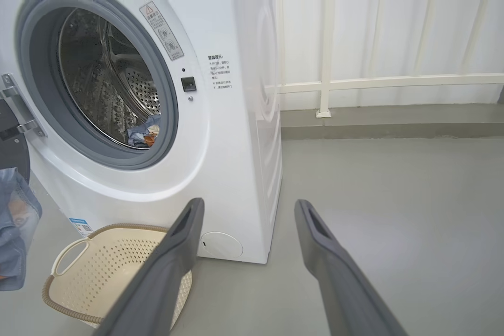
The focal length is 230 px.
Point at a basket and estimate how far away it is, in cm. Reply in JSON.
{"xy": [83, 290], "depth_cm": 54.9}
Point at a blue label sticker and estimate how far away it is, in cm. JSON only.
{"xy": [79, 223], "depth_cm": 65.9}
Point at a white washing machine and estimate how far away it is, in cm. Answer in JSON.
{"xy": [127, 103], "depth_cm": 60.7}
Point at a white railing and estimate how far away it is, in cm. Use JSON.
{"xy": [479, 78], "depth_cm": 96.2}
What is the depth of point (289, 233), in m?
0.68
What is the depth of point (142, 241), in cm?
60.7
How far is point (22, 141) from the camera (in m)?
0.48
